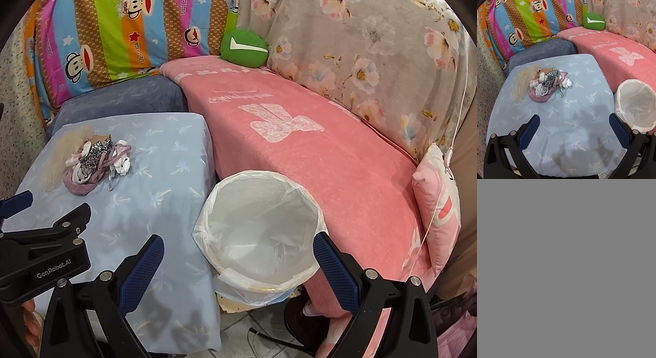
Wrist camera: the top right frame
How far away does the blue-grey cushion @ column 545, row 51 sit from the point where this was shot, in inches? Somewhere near 29.5 in.
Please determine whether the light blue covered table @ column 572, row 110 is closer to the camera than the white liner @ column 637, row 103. yes
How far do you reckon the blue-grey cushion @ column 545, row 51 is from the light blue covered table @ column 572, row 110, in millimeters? roughly 672 mm
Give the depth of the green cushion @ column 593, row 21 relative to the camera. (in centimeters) It's about 89.0 cm away.
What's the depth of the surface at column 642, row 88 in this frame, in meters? Roughly 0.295 m from the viewpoint.
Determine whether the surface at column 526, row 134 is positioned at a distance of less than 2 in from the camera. no
